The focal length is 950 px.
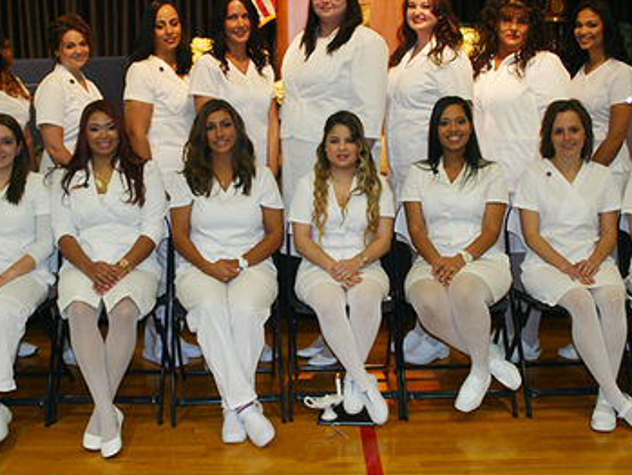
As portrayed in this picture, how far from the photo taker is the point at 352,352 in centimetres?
378

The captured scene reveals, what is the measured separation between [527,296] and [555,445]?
0.63 meters

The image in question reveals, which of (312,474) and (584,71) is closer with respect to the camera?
(312,474)

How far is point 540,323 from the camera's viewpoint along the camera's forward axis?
16.6ft

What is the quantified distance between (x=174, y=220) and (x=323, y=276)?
2.18ft

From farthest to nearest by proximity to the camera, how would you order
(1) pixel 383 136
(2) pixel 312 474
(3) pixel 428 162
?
(1) pixel 383 136, (3) pixel 428 162, (2) pixel 312 474

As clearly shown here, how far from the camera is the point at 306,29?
4.31 metres

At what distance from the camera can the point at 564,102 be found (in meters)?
3.99

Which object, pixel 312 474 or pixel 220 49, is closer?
pixel 312 474

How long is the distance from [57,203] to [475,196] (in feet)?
5.68

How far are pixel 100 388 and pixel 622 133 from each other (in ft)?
8.47

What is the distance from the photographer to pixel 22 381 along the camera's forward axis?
4338 millimetres

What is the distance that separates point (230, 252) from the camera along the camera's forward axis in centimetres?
400

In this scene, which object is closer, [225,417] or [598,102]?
[225,417]

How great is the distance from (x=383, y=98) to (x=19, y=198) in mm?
1636

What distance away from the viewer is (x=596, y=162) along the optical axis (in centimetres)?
437

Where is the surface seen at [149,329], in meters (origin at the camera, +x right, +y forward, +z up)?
(-0.77, 4.43, -0.42)

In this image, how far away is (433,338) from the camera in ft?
14.5

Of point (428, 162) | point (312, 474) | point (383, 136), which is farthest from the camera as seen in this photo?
point (383, 136)

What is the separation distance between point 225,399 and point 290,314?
51 centimetres

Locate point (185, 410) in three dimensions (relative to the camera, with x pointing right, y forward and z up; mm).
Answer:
(-546, 4012, -721)

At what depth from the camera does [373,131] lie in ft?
14.0

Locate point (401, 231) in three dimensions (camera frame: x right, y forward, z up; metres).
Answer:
(0.37, 4.20, 0.03)
